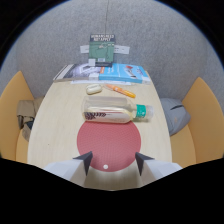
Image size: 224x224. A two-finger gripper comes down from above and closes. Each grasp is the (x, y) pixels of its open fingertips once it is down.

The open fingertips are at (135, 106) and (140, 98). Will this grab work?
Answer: No

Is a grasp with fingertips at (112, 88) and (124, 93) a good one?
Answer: No

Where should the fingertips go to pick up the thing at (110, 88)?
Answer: [[118, 96], [121, 87]]

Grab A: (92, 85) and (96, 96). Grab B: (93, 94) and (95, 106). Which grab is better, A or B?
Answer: A

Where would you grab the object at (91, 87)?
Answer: [[83, 90], [104, 88]]

